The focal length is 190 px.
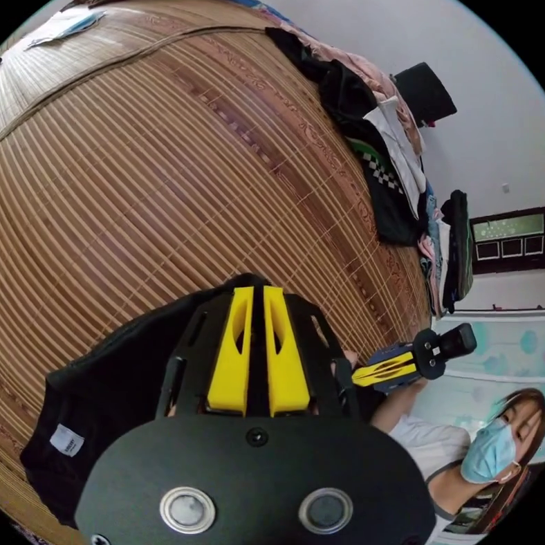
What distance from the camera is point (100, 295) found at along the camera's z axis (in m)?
0.220

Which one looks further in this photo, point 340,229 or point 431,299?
point 431,299

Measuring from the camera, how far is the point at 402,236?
58.1 centimetres

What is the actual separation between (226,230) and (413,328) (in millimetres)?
814

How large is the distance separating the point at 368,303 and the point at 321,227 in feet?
0.929

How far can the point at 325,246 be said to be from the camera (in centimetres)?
46.2

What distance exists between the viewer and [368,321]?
550mm

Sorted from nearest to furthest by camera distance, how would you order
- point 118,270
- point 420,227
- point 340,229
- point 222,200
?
point 118,270 → point 222,200 → point 340,229 → point 420,227

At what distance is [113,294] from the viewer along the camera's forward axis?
0.231 metres

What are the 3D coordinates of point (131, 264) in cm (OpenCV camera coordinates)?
(-21.6, -1.6, 25.1)

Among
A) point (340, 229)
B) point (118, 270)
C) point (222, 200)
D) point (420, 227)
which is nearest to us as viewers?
point (118, 270)

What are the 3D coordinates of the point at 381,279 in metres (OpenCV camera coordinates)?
(0.340, 0.015, 0.556)

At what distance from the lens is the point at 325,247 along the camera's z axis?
0.462 metres

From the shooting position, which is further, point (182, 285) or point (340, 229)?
point (340, 229)

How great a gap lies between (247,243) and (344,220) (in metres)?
0.274

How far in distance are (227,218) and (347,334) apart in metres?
0.419

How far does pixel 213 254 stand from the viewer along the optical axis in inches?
12.78

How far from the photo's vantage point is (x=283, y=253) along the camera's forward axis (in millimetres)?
401

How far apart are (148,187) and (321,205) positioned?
371 mm

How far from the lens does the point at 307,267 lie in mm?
432

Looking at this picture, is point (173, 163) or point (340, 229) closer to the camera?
point (173, 163)

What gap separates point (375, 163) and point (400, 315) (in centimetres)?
53.3

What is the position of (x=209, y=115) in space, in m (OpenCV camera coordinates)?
(-0.124, -0.332, 0.322)
